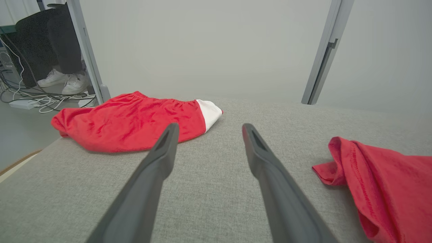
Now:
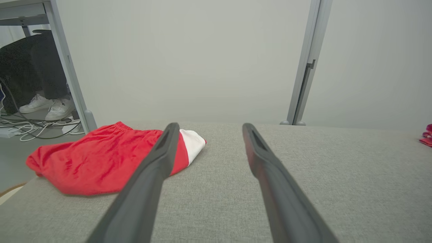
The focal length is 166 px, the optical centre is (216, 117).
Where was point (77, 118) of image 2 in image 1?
[92, 93]
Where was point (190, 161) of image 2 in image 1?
[207, 128]
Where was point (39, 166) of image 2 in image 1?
[63, 126]
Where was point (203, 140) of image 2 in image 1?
[220, 110]
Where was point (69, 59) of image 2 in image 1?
[85, 32]
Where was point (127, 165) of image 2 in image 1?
[147, 128]
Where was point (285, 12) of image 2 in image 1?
out of view
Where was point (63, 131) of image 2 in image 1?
[79, 104]
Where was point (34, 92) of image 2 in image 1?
[51, 67]
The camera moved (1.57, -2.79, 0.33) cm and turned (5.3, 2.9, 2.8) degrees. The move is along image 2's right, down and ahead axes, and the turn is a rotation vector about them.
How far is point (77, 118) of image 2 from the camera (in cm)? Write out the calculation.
Match in image 1: (92, 93)
Lens distortion: small
Without the rotation = (92, 93) rotated by (-5.3, -2.9, -2.8) degrees = (79, 114)
Shift in y = 114 − 118 = -4 px, too small to triangulate
Depth by eye ≈ 121.1 cm
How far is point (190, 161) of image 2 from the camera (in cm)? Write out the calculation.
Match in image 1: (207, 128)
Lens distortion: small
Without the rotation = (207, 128) rotated by (-5.3, -2.9, -2.8) degrees = (199, 144)
Shift in y = 144 − 161 = -17 px
Pixels from centre = 144 − 117 = 27 px
Depth = (focal length × move down − pixels from centre × move ahead) / shift = (166 × (-2.79) − 27 × 0.33) / (-17) = (-463.14 − 8.91) / (-17) = -472.05 / (-17) = 27.8 cm
